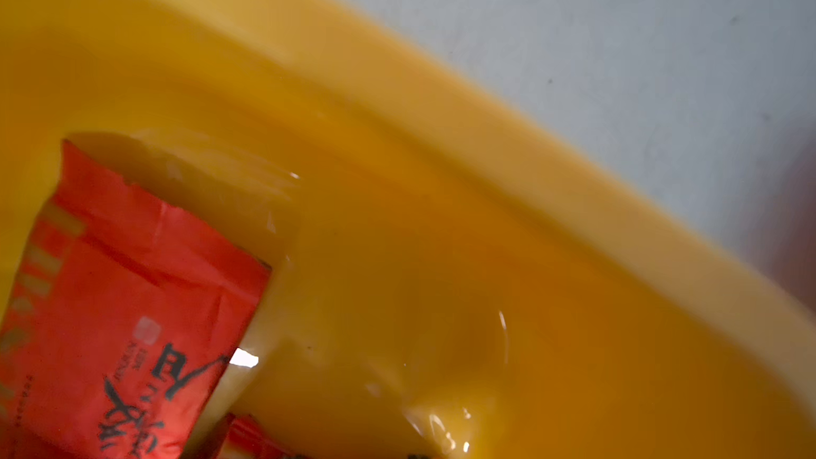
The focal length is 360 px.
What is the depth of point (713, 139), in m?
0.09
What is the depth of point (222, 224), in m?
0.08
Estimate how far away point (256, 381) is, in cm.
8.9
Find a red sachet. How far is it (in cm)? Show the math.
Pixel: (134, 299)
Opposite edges: (2, 323), (195, 419)
Span in pixels = sqrt((195 - 2)^2 + (419 - 323)^2) = 216 px
Physical span: about 4.6 cm
Depth = focal length * physical span / span in pixels = 360 * 4.6 / 216 = 7.7 cm
